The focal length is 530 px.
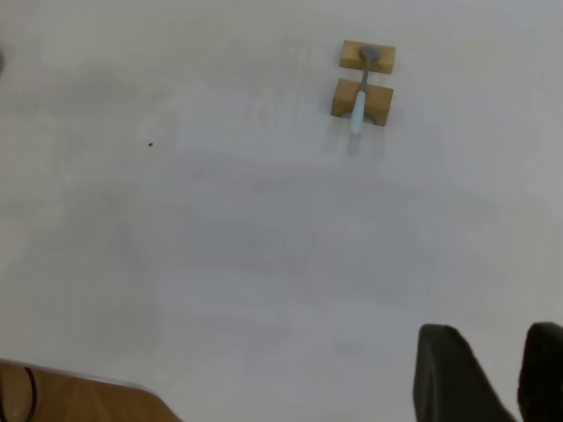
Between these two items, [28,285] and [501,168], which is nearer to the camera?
[28,285]

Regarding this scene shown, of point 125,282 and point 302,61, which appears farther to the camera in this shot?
point 302,61

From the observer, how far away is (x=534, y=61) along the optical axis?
61.9 centimetres

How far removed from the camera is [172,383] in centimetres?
44.2

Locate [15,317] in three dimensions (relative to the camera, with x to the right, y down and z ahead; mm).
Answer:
(-228, 89, 470)

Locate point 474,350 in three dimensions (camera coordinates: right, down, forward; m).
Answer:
(0.166, 0.113, 0.454)

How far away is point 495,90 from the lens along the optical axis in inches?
23.51

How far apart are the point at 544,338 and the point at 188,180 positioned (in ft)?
1.48

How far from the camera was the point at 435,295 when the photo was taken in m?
0.48

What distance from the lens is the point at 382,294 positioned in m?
0.48

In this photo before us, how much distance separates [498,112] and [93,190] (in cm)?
43.2

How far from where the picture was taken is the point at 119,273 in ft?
1.61

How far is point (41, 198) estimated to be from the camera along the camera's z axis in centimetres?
53.0

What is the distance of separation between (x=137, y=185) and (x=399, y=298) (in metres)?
0.28

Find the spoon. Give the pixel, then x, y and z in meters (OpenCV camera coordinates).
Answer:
(359, 101), at (0.082, -0.115, 0.535)

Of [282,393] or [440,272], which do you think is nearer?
[282,393]

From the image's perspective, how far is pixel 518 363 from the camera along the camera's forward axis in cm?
44.9

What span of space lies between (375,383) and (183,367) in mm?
159
